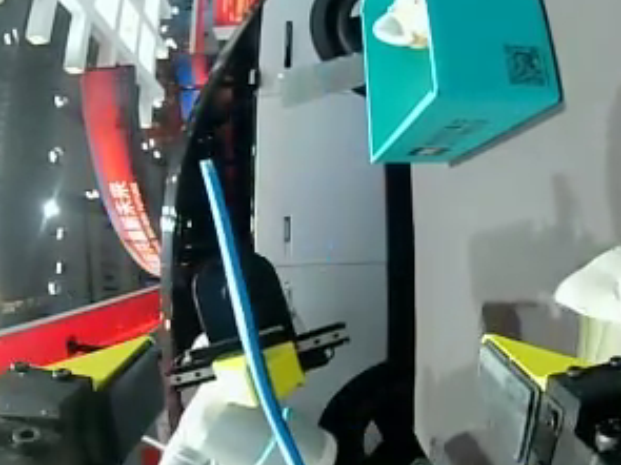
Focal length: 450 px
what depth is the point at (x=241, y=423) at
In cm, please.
43.9 centimeters
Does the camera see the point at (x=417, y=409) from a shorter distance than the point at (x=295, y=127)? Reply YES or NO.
YES
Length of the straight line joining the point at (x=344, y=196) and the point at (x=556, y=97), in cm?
235.5 centimeters
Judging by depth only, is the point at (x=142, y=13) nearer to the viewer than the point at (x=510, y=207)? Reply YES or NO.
NO
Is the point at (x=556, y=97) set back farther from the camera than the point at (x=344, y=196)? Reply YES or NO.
NO
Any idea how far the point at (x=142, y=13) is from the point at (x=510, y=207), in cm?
717.0 centimeters
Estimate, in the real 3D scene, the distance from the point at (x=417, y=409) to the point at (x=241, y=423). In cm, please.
67.8 centimeters
